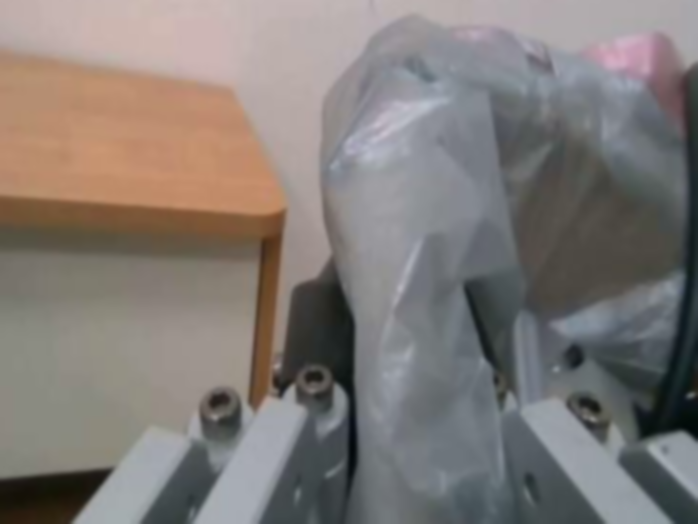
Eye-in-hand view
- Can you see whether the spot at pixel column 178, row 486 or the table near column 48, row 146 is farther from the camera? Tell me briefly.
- The table near column 48, row 146, by depth.
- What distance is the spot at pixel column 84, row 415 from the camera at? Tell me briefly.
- Depth: 0.303 metres.
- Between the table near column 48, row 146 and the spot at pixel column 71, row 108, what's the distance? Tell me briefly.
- 0.090 metres
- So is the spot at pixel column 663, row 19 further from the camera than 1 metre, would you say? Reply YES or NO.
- NO
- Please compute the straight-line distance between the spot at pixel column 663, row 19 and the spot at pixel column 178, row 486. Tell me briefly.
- About 0.926 metres apart.
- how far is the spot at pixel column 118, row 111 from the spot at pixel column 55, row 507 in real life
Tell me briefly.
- Around 0.379 metres, point to point.
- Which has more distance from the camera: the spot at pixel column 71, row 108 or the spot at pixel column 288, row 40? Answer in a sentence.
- I'd go with the spot at pixel column 288, row 40.
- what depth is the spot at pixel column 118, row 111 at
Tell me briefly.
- Depth: 0.393 metres.
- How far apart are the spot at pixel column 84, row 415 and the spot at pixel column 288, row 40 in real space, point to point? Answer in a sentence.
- That's roughly 0.412 metres.
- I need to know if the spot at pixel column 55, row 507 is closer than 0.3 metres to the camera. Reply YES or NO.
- NO
